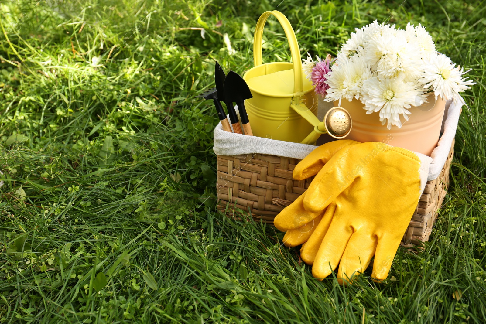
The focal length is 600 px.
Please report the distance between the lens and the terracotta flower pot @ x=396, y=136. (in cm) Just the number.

96

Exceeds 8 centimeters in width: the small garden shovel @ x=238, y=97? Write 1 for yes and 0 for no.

0

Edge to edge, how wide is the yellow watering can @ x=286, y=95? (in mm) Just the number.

123

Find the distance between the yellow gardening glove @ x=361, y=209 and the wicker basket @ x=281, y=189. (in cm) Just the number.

15

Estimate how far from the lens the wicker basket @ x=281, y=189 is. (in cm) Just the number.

106

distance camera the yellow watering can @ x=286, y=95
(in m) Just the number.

1.01

